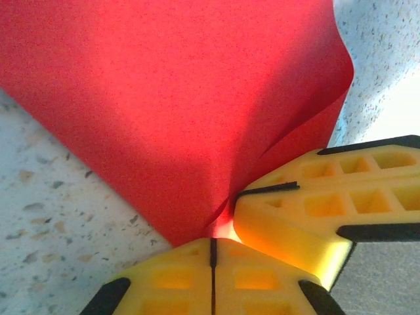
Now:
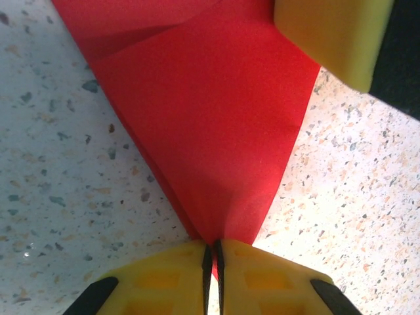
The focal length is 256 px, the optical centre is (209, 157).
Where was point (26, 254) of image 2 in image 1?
out of view
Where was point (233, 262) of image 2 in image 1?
on the gripper
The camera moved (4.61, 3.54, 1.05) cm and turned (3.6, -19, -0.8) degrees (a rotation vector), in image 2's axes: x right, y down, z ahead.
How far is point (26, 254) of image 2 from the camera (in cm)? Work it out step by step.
Same point in image 1: out of view, so can't triangulate
Depth ≈ 7.1 cm
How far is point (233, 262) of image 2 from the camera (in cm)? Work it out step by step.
Same point in image 1: it moves with the camera, so can't triangulate
Depth ≈ 7.0 cm
